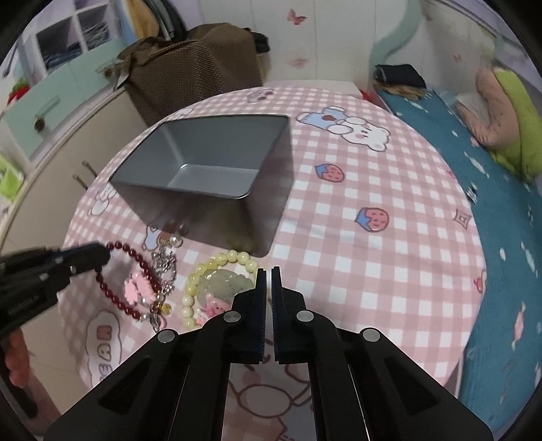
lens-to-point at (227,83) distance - 699 millimetres
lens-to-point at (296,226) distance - 175 millimetres
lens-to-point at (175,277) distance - 162 millimetres
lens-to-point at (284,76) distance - 1244 millimetres
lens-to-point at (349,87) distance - 1098 millimetres
